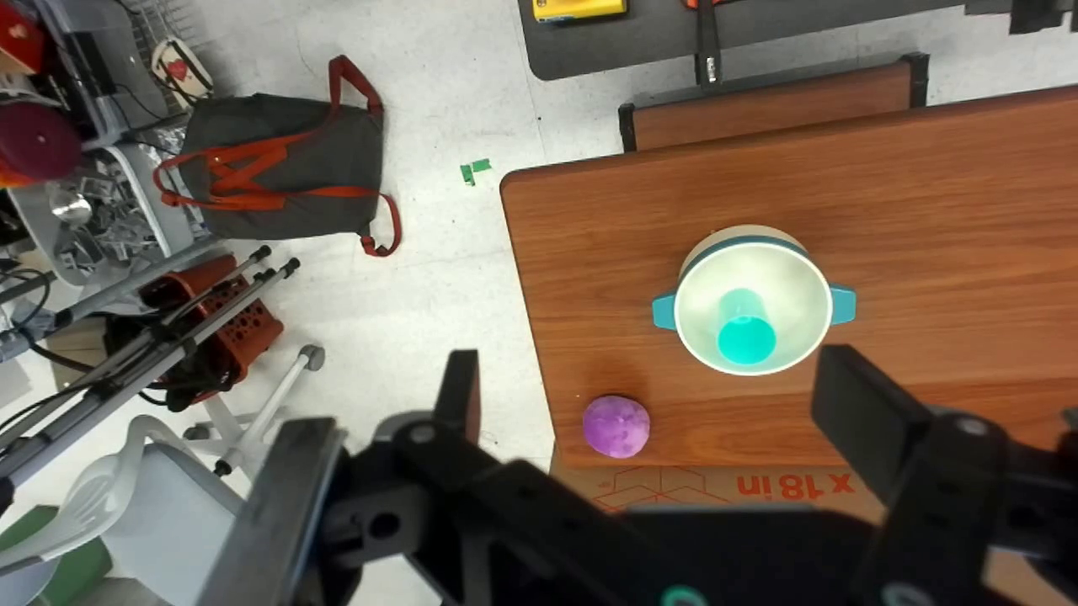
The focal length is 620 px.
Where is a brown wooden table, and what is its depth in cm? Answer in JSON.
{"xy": [943, 194], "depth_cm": 50.2}
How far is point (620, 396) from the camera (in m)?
0.663
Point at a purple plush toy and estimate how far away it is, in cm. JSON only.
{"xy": [617, 427], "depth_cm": 61.7}
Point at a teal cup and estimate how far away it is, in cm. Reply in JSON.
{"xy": [748, 340], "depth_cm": 52.4}
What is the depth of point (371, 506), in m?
0.109
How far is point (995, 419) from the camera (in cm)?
57.8
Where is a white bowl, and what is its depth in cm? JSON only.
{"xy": [699, 349], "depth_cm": 55.1}
